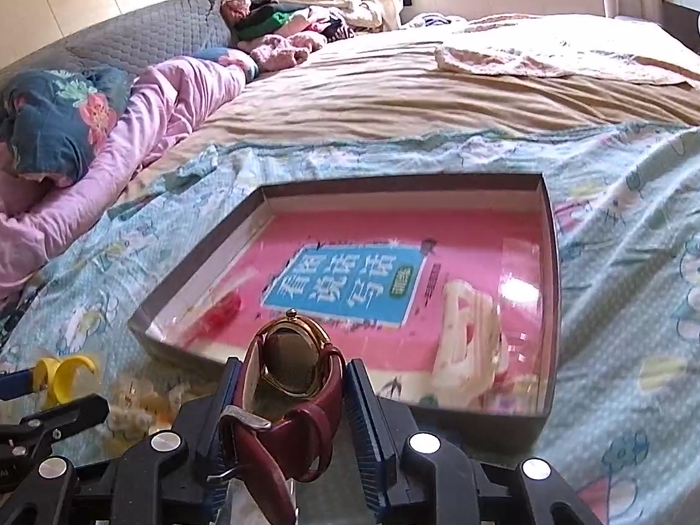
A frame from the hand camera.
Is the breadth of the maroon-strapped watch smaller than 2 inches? Yes.
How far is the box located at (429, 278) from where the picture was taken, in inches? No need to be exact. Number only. 11
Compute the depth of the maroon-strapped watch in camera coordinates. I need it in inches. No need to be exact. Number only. 5
